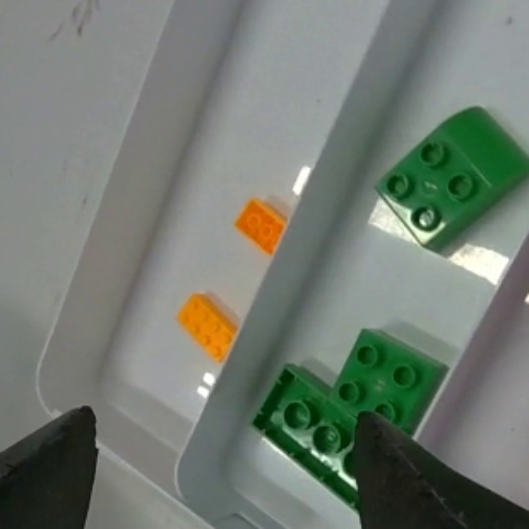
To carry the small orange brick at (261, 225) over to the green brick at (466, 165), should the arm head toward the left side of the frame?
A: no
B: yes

A: no

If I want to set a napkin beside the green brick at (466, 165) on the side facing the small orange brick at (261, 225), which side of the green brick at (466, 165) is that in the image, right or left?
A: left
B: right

A: left

